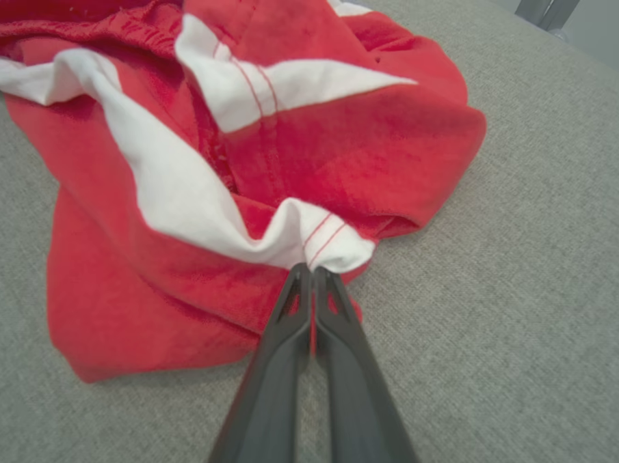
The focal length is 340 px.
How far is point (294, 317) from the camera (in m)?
0.081
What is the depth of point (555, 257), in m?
0.146
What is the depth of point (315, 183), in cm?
12.0
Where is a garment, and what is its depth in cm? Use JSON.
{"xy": [314, 87], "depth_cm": 10.1}
